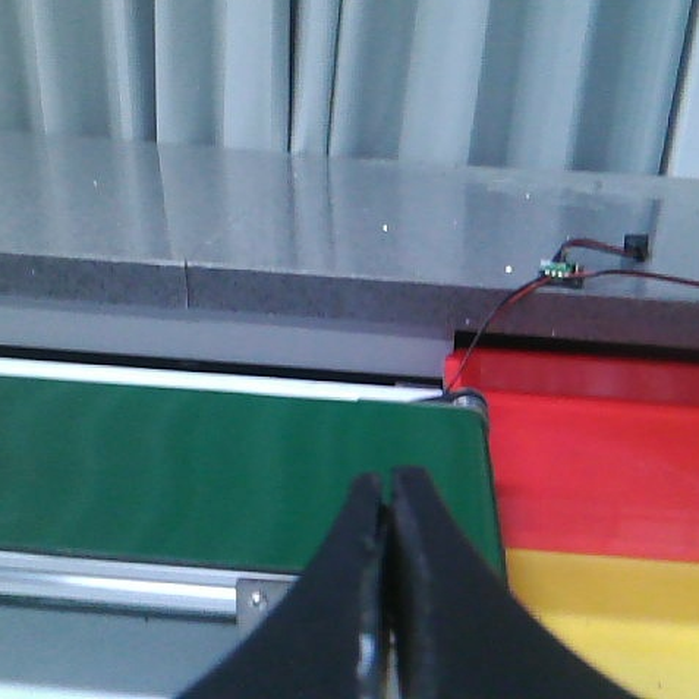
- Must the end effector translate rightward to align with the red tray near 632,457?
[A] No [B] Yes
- [B] Yes
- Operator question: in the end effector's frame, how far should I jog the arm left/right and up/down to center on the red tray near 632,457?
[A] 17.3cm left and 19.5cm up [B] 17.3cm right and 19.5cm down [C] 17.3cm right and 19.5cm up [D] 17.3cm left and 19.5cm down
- [B] 17.3cm right and 19.5cm down
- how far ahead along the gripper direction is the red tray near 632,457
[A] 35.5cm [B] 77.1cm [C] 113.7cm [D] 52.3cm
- [A] 35.5cm
